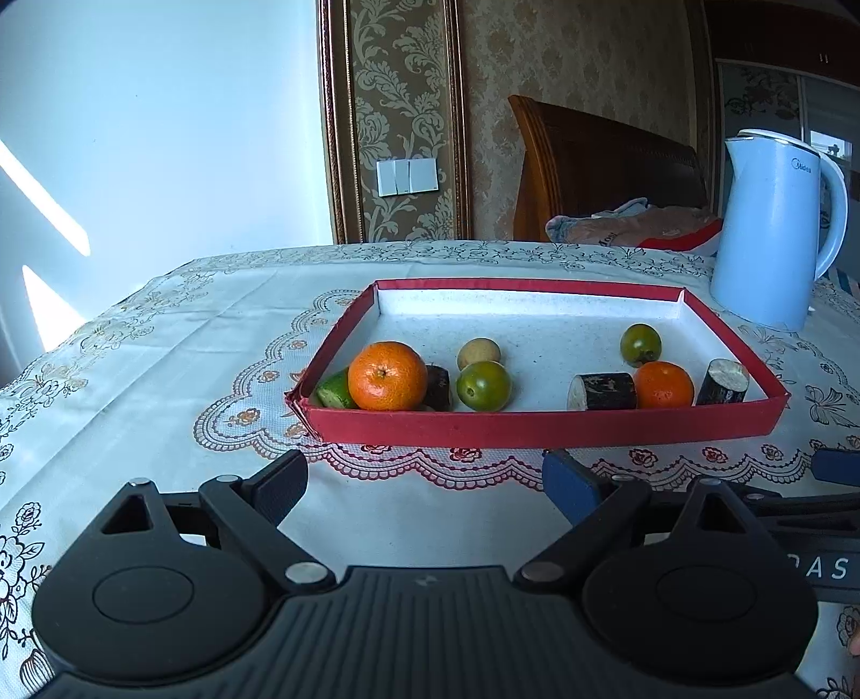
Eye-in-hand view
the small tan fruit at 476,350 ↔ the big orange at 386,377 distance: 90 mm.
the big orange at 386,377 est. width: 42 mm.
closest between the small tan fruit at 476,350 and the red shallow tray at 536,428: The red shallow tray.
